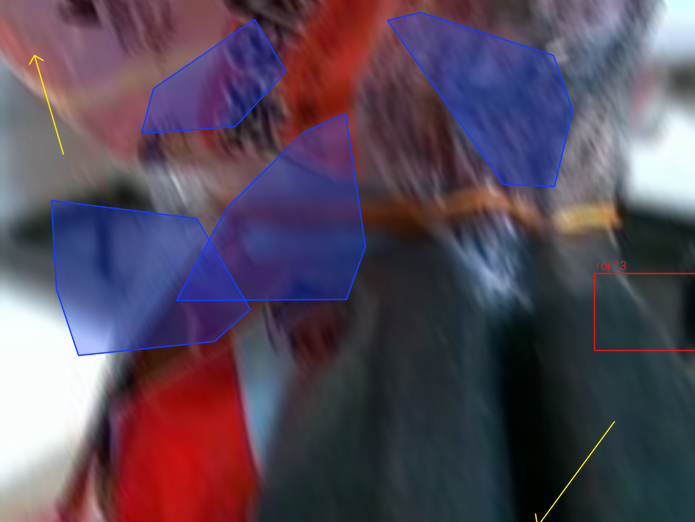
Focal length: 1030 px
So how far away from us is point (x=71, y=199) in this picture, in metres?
0.58 m.

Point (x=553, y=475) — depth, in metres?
0.06 m.

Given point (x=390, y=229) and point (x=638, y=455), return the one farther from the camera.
Point (x=390, y=229).

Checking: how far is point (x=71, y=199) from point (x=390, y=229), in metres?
0.51 m.

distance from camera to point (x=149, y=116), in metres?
0.10 m.

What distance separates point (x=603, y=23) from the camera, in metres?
0.09 m.

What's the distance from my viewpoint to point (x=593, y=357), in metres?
0.07 m.

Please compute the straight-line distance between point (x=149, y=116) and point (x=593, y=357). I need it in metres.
0.05 m.

